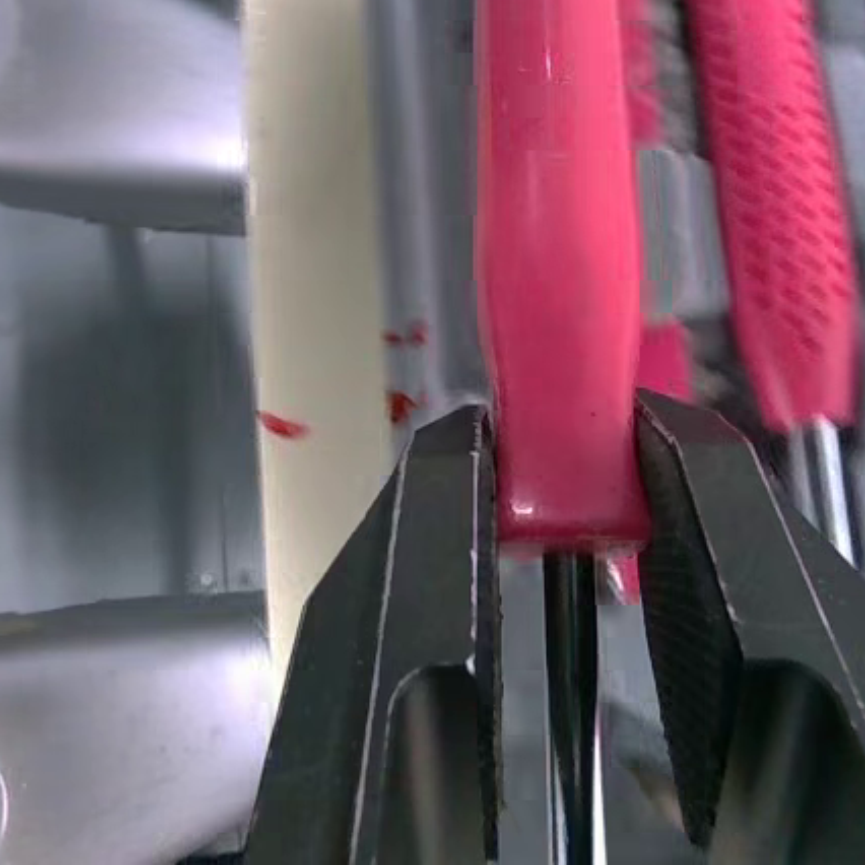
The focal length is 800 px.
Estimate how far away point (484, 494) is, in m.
0.07
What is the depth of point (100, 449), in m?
0.84
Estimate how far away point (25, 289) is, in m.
0.86
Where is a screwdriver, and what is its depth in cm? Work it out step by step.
Pixel: (561, 254)
Opposite edges: (493, 391), (633, 387)
Size in pixels = sqrt((633 - 493)**2 + (391 - 387)**2) = 140 px
True size ~ 1.5 cm
Distance = focal length * true size / size in pixels = 800 * 1.5 / 140 = 8.6 cm
